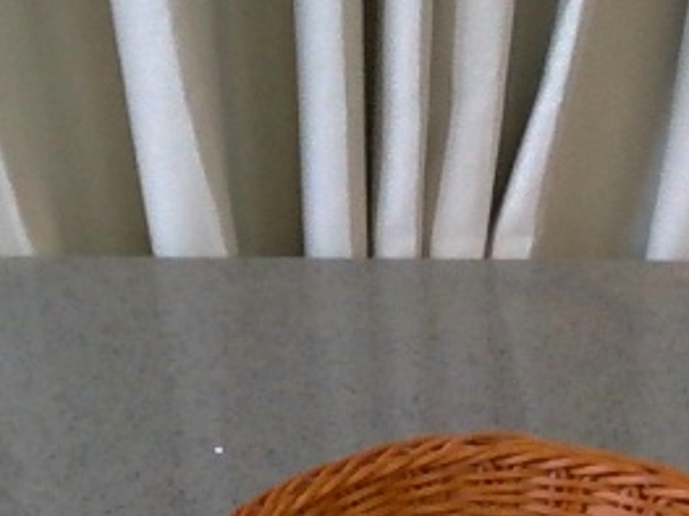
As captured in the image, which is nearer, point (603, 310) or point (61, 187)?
point (603, 310)

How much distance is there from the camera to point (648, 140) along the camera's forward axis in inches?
25.59

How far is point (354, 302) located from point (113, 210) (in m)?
0.202

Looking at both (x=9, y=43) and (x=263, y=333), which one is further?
(x=9, y=43)

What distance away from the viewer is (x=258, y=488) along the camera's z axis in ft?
1.584

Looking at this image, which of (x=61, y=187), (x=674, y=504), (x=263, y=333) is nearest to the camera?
(x=674, y=504)

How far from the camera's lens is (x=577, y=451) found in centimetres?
38.8

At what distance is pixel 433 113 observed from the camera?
0.641 m

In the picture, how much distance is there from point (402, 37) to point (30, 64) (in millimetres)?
239

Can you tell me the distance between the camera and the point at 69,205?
72.7 centimetres

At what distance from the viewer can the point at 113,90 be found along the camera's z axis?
69.4 cm

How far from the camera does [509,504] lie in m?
0.388

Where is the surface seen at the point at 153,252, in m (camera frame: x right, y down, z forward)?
(-0.134, -0.003, 0.743)

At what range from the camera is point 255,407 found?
0.544 meters

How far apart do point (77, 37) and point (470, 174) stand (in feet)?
0.861

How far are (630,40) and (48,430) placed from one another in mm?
390

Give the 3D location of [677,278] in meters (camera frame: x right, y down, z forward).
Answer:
(0.209, 0.013, 0.652)

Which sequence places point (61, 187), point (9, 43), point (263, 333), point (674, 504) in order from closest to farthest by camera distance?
point (674, 504)
point (263, 333)
point (9, 43)
point (61, 187)

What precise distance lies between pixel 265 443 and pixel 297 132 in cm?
24.8

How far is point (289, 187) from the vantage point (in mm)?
712

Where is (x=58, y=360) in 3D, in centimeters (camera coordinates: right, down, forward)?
(-16.1, 5.8, 59.1)

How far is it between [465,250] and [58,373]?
0.265 metres

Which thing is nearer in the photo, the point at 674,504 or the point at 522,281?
the point at 674,504
